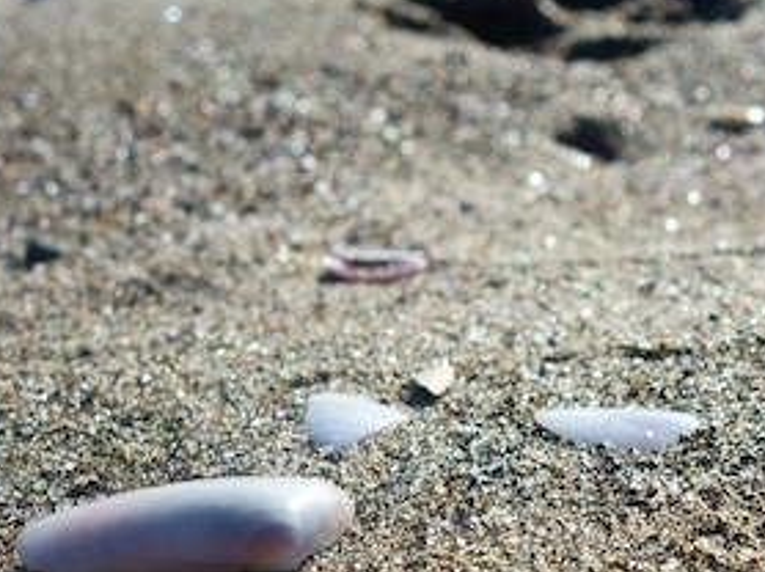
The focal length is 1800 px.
> Estimate the camera's range to the elongated white shell at pixel (191, 529). (Unit: centimeters)
17.7 cm
